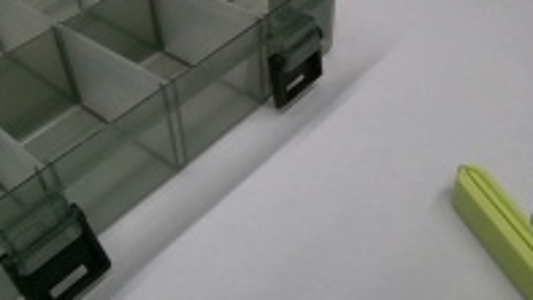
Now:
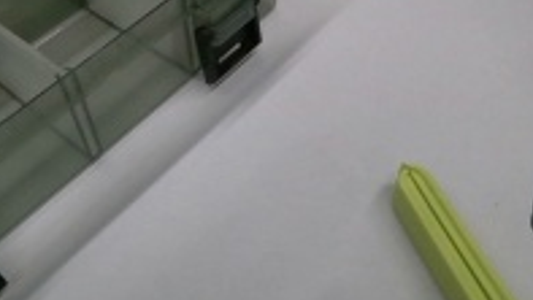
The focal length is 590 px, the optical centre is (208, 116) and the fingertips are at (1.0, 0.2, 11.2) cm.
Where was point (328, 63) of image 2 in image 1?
[383, 92]
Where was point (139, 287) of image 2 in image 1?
[229, 271]
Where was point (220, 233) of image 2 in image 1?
[298, 228]
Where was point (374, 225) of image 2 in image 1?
[437, 220]
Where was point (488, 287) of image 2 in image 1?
out of view
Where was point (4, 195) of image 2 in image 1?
[103, 196]
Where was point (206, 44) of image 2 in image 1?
[279, 70]
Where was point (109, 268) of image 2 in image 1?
[200, 256]
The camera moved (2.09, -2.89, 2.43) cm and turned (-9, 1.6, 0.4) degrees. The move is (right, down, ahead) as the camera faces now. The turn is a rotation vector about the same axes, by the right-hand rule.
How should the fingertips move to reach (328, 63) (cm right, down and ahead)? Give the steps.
Same point in image 1: (383, 92)
Lens distortion: small
With the camera's turn undone = (383, 92) rotated by (9, -1.6, -0.4) degrees = (368, -3)
Parallax in y = -3 − 63 = -66 px
Pixels from centre = -3 − 116 = -119 px
Depth = (focal length × move down − pixels from centre × move ahead) ÷ parallax = (590 × (-2.89) − (-119) × 2.43) ÷ (-66) = (-1705.1 − (-289.17)) ÷ (-66) = -1415.93 ÷ (-66) = 21.5 cm
Right of the camera = (x − centre x) × depth ÷ focal length = (328 − 208) × 21.5 ÷ 590 = 4.4 cm
Down from the camera = (y − centre y) × depth ÷ focal length = (63 − 116) × 21.5 ÷ 590 = -1.9 cm
From the fingertips = (right, down, depth) − fingertips = (4.4, -1.9, 21.5) − (1.0, 0.2, 11.2) = (3.4, -2.1, 10.3) cm
Would closing now pinch that exact spot? no
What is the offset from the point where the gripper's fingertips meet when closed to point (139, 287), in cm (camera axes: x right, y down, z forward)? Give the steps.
Same point in image 1: (229, 271)
Lens distortion: small
With the camera's turn undone = (229, 271) rotated by (9, -1.6, -0.4) degrees = (213, 175)
Parallax in y = 175 − 287 = -112 px
Pixels from centre = 175 − 116 = 59 px
Depth = (focal length × move down − pixels from centre × move ahead) ÷ parallax = (590 × (-2.89) − 59 × 2.43) ÷ (-112) = (-1705.1 − 143.37) ÷ (-112) = -1848.47 ÷ (-112) = 16.5 cm
Right of the camera = (x − centre x) × depth ÷ focal length = (139 − 208) × 16.5 ÷ 590 = -1.9 cm
Down from the camera = (y − centre y) × depth ÷ focal length = (287 − 116) × 16.5 ÷ 590 = 4.8 cm
From the fingertips = (right, down, depth) − fingertips = (-1.9, 4.8, 16.5) − (1.0, 0.2, 11.2) = (-2.9, 4.6, 5.3) cm
Would closing now pinch that exact spot? no
